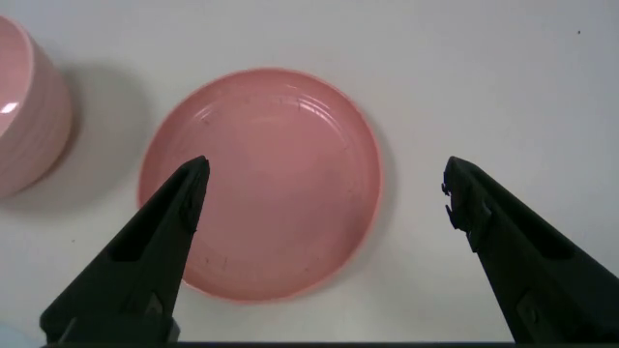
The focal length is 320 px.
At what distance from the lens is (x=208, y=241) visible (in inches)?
8.54

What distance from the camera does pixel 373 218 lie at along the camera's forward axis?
0.191 m

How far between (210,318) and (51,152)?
0.163 metres

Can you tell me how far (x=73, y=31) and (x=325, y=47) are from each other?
9.52 inches

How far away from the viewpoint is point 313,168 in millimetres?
224

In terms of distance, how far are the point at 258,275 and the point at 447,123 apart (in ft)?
0.558

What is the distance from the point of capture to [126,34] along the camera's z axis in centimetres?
29.2

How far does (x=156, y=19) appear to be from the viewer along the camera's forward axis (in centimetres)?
29.5

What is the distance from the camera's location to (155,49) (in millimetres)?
281

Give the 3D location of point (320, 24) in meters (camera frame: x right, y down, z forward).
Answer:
(0.014, -0.130, 0.273)

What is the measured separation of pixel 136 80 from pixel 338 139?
18.4 centimetres

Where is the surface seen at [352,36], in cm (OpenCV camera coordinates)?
(4.0, -11.7, 26.5)

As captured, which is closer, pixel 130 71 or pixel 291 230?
pixel 291 230

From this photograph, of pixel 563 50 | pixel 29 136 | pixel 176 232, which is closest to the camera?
pixel 176 232

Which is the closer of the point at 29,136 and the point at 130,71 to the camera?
the point at 29,136

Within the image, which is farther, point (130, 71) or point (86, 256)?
point (130, 71)

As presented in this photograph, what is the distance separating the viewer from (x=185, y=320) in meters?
0.199

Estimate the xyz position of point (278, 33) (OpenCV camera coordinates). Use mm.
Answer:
(-23, -123, 274)

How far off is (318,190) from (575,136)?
0.598ft

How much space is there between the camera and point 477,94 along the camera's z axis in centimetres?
23.4

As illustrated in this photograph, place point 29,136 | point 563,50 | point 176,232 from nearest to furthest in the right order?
point 176,232, point 29,136, point 563,50

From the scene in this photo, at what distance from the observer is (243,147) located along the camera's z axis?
23.7 cm

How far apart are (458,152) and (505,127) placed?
40 millimetres
